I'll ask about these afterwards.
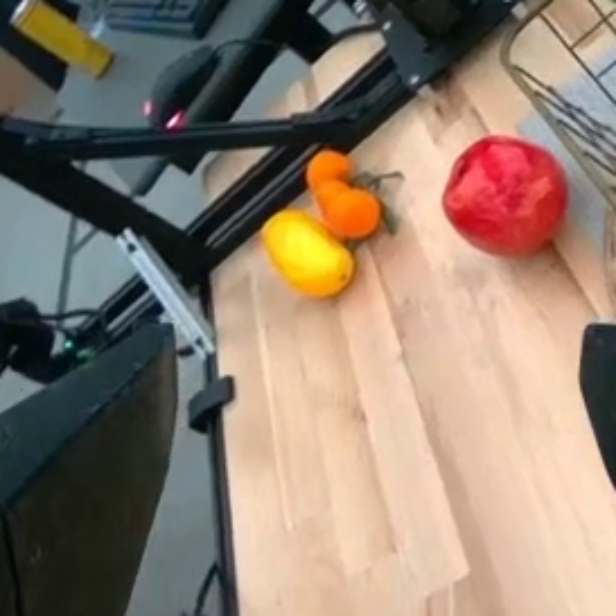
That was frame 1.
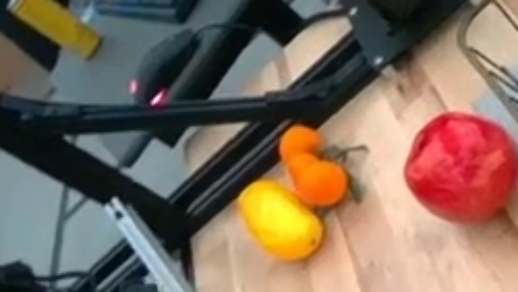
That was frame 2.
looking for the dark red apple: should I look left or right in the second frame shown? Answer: right
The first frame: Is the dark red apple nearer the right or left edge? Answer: right
